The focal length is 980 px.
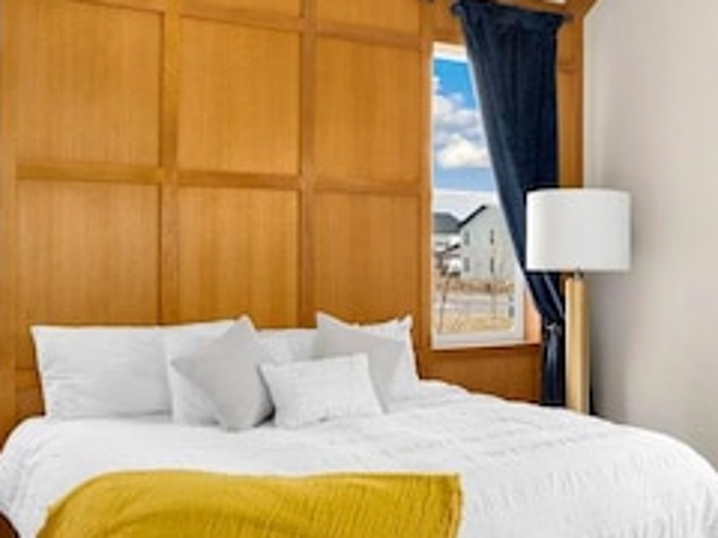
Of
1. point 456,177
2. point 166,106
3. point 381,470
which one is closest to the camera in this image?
point 381,470

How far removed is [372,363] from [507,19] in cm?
216

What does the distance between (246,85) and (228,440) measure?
1.93 metres

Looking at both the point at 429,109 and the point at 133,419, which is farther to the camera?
the point at 429,109

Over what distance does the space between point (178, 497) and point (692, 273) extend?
10.2ft

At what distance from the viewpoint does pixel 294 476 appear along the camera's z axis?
279 cm

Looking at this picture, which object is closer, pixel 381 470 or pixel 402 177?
pixel 381 470

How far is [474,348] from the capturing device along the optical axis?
5130 mm

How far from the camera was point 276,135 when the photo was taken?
15.4 ft

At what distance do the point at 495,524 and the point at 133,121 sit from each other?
102 inches

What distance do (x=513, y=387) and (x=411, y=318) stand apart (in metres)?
0.75

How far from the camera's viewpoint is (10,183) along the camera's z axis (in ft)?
13.7

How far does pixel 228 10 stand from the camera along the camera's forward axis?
4.59 metres

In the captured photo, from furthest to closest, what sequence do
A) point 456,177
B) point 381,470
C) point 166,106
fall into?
point 456,177
point 166,106
point 381,470

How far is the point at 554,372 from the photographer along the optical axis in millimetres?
5165

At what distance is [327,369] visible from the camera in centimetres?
385

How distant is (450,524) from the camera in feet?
8.41

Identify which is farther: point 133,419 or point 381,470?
point 133,419

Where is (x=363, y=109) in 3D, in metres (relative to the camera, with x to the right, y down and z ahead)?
(0.04, -0.78, 4.90)

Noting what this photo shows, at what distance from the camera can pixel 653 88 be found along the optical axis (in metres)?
4.94

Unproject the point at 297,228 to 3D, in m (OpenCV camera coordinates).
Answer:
(-0.27, -0.19, 4.72)

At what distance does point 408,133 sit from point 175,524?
305 cm

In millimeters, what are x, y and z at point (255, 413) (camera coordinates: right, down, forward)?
(-366, 541, 3683)
